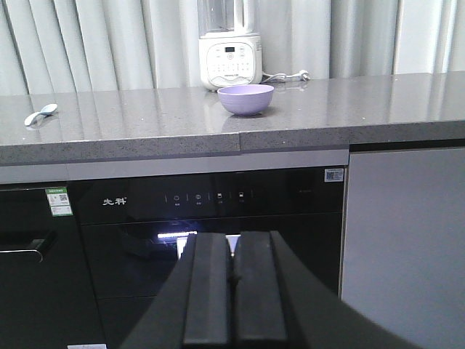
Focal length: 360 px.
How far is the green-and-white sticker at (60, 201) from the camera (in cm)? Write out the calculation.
True size ≈ 4.3 cm
Edge pixels: (49, 204), (68, 199)
Size in pixels = √((68 − 49)² + (204 − 199)²) = 20 px
Distance from the camera = focal length × true size / size in pixels = 360 × 4.3 / 20 = 77.4 cm
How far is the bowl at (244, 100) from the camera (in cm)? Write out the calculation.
True size ≈ 11.4 cm
Edge pixels: (221, 102), (271, 98)
Size in pixels = √((271 − 221)² + (102 − 98)²) = 50 px
Distance from the camera = focal length × true size / size in pixels = 360 × 11.4 / 50 = 82.1 cm
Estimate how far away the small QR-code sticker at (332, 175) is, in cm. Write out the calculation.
True size ≈ 3.8 cm
Edge pixels: (325, 175), (343, 175)
Size in pixels = 343 − 325 = 18 px
Distance from the camera = focal length × true size / size in pixels = 360 × 3.8 / 18 = 76.0 cm
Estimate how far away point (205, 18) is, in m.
1.20
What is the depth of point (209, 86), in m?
1.16
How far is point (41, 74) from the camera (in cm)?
132.5
